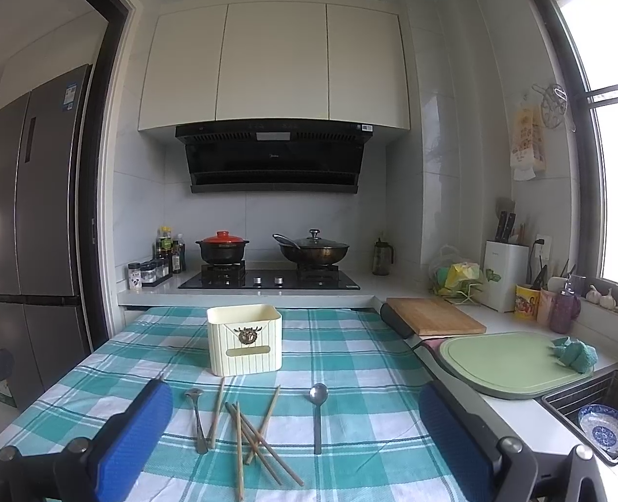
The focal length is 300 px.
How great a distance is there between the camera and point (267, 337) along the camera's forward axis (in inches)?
24.32

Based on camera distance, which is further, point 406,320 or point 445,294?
point 445,294

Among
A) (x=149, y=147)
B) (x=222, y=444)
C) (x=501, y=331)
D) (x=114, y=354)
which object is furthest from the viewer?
(x=149, y=147)

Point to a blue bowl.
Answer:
(607, 426)

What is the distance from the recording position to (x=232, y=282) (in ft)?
4.226

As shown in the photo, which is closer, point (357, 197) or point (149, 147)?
point (149, 147)

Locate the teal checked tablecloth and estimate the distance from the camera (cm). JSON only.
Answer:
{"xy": [349, 492], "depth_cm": 29.1}

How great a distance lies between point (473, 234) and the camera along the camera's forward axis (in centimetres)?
109.4

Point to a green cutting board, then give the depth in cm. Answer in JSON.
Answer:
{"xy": [504, 360], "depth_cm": 50.9}

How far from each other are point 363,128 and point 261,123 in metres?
0.450

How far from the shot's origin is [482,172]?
1.026 m

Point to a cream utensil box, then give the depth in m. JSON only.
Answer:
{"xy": [244, 339], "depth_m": 0.600}

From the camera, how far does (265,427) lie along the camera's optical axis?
0.429m

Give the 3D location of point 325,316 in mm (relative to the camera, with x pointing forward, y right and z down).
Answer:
(1029, 57, 229)

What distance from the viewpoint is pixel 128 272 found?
1.129m

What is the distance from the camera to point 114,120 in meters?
0.937

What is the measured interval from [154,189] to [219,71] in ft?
2.328

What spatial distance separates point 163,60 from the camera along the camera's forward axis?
3.739 ft

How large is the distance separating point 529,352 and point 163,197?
1.798 meters

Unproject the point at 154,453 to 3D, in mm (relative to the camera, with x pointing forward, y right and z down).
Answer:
(327, -232, 297)

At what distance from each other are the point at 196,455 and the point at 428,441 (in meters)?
0.368

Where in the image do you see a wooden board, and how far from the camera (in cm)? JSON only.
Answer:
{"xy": [434, 317], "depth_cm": 79.8}

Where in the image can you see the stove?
(269,278)
